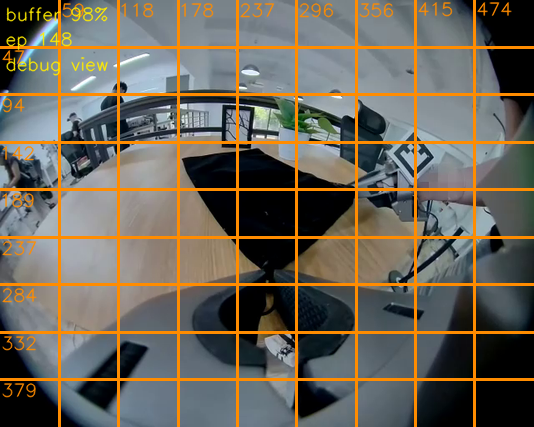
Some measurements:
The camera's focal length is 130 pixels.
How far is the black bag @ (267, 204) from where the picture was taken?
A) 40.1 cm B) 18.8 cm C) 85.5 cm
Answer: B
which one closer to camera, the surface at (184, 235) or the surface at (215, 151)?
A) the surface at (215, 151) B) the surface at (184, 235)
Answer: B
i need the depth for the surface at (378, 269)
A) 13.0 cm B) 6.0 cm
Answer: A
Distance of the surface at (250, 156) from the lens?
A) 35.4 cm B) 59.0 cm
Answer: A
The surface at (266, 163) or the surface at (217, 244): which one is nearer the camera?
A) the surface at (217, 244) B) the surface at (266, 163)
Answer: A
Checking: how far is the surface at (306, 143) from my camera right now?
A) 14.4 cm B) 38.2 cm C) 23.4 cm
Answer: B
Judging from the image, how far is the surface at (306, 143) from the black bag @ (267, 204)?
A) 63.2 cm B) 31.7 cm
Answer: B
